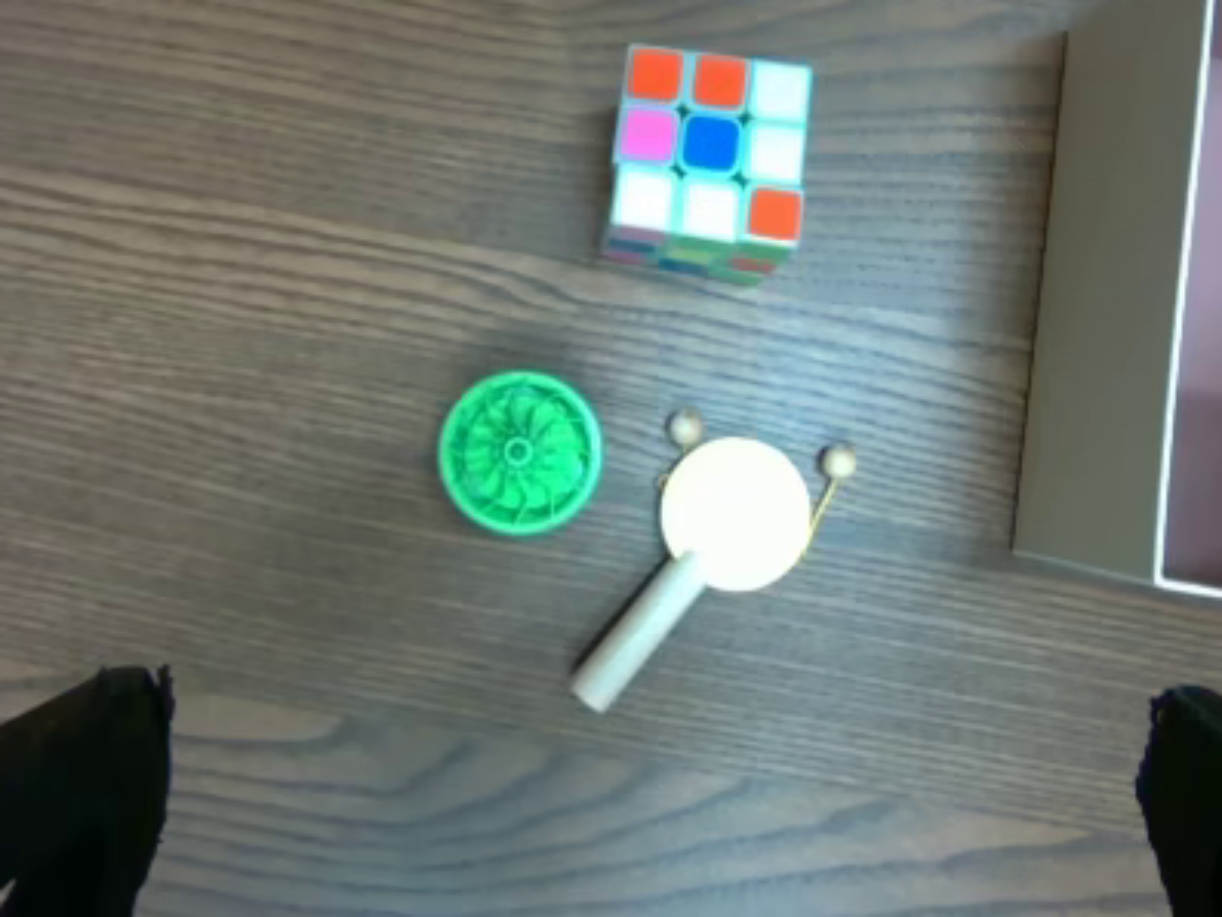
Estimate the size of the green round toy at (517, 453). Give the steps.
True size ≈ 5.1 cm
Edge pixels: (438, 453), (601, 453)
Size in pixels = 601 - 438 = 163 px
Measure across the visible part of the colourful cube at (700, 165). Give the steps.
True size ≈ 5.6 cm
Edge pixels: (612, 155), (801, 178)
Size in pixels = √((801 - 612)² + (178 - 155)²) = 190 px
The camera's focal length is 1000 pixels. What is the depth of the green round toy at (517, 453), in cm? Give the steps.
Depth = focal length × true size / size in pixels = 1000 × 5.1 / 163 = 31.3 cm
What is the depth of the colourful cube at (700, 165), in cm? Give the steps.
Depth = focal length × true size / size in pixels = 1000 × 5.6 / 190 = 29.5 cm
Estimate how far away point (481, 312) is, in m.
0.342
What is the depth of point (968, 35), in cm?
36.1
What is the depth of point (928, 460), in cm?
34.7
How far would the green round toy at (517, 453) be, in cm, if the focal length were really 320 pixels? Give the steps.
Depth = focal length × true size / size in pixels = 320 × 5.1 / 163 = 10.0 cm
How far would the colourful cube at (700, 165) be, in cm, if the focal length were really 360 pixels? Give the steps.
Depth = focal length × true size / size in pixels = 360 × 5.6 / 190 = 10.6 cm
